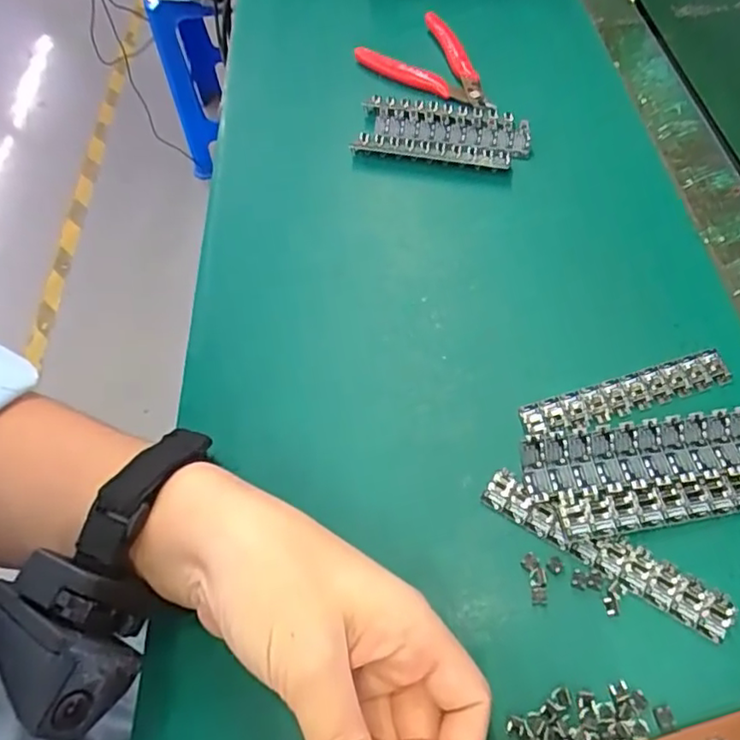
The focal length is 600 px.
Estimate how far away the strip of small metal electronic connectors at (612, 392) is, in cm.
30.0
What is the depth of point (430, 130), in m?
0.413
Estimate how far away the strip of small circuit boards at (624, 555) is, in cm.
26.0
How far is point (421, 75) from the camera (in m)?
0.455
